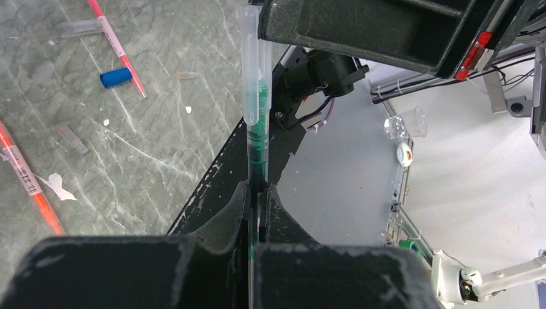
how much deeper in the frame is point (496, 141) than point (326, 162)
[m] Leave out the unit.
0.433
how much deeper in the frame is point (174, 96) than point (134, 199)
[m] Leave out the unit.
0.055
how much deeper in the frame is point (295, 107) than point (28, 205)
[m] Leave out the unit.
0.275
